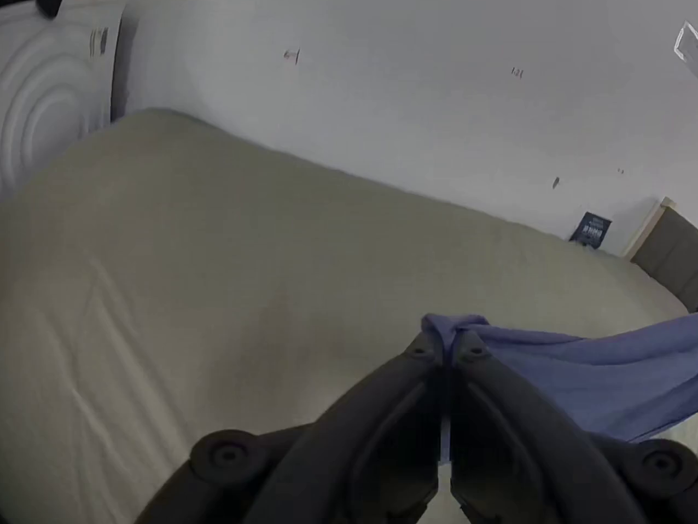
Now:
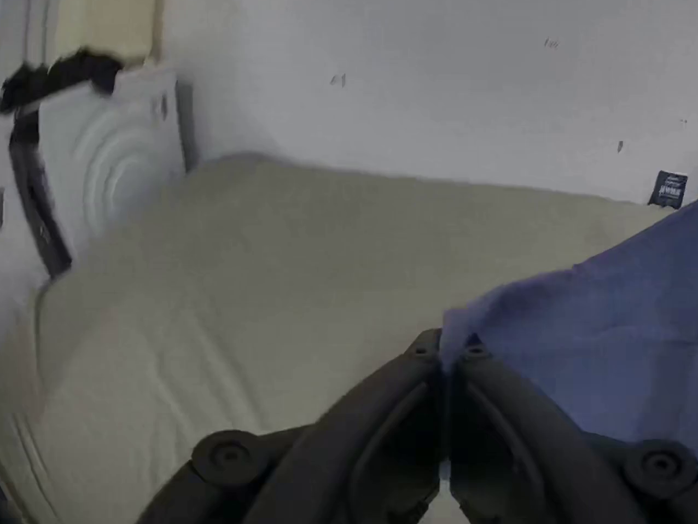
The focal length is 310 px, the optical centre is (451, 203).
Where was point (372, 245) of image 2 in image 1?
[303, 252]
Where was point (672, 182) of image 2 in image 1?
[596, 223]
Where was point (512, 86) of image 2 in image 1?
[467, 104]
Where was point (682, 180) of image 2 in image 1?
[606, 223]
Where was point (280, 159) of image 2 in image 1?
[210, 126]
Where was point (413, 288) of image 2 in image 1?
[346, 309]
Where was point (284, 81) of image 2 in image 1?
[235, 43]
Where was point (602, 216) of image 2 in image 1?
[528, 248]
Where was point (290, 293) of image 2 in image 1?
[214, 301]
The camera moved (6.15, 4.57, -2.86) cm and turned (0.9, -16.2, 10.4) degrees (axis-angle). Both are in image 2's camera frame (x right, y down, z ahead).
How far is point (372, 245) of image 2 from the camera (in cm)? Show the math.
Match in image 1: (303, 252)
Lens distortion: too large to triangulate
Depth by eye ≈ 58.5 cm
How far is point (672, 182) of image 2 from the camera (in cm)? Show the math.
Match in image 1: (596, 223)
Lens distortion: too large to triangulate
Depth by eye ≈ 105.4 cm
